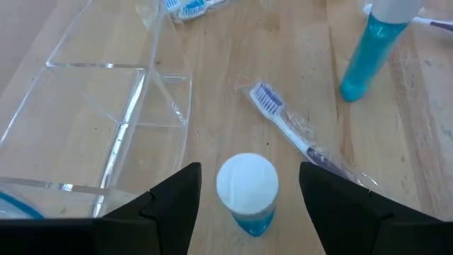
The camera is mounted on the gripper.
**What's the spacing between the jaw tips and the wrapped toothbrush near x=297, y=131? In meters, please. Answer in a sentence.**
The gap from the gripper tips to the wrapped toothbrush near x=297, y=131 is around 0.085 metres.

